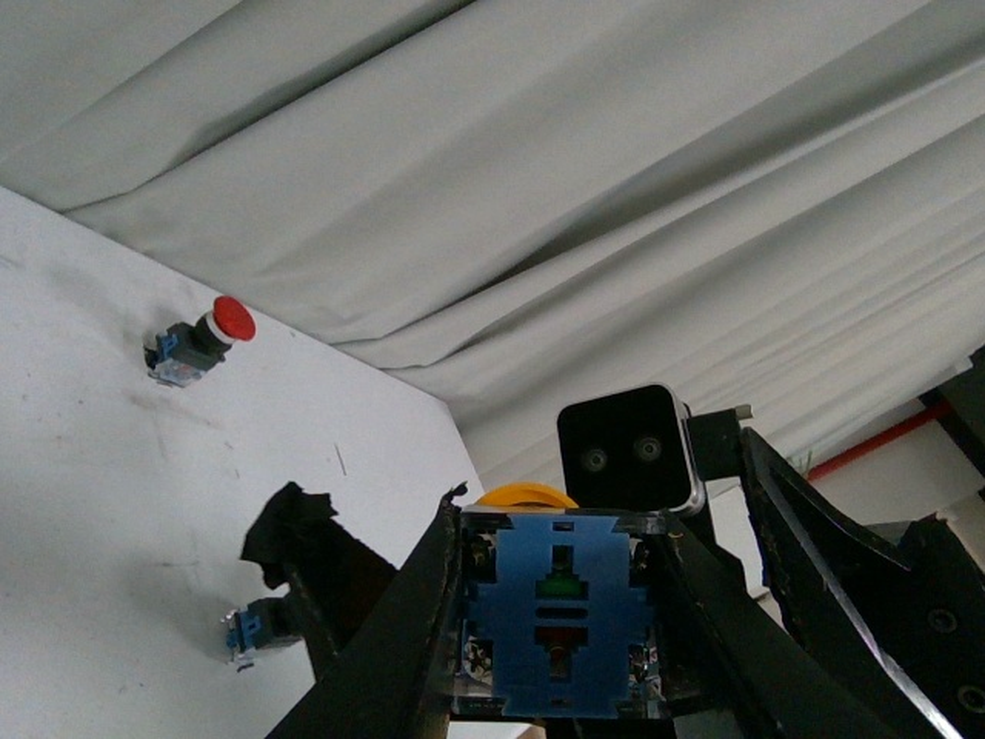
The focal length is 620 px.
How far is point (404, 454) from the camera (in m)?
0.772
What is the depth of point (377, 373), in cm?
82.3
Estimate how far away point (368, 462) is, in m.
0.682
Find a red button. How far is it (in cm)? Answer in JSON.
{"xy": [234, 319], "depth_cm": 45.1}
